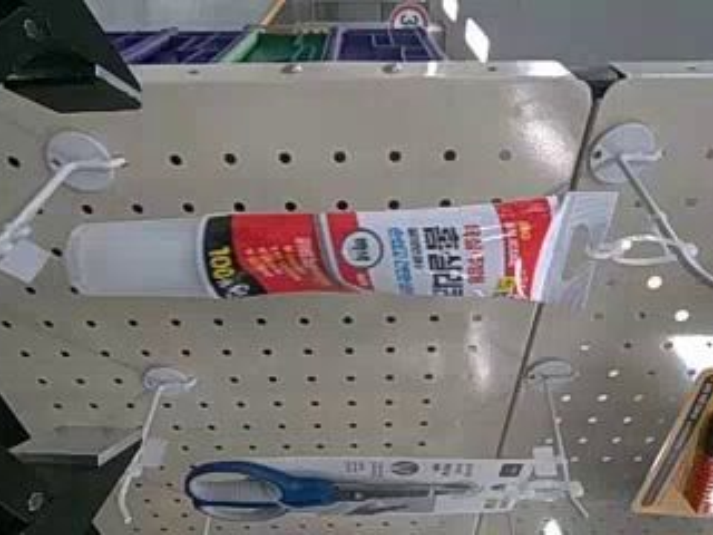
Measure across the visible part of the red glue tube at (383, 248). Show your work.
Actual size ≈ 19.4 cm
Endpoints: (67, 248), (569, 248)
Apparent size = 569 − 67 = 502 px
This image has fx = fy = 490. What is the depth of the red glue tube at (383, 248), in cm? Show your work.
Depth = focal length × actual size / apparent size = 490 × 19.4 / 502 = 18.9 cm
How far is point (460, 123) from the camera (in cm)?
24.4
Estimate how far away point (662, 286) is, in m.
0.31
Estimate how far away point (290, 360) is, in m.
0.34
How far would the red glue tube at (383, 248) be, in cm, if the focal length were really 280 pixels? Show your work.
Depth = focal length × actual size / apparent size = 280 × 19.4 / 502 = 10.8 cm
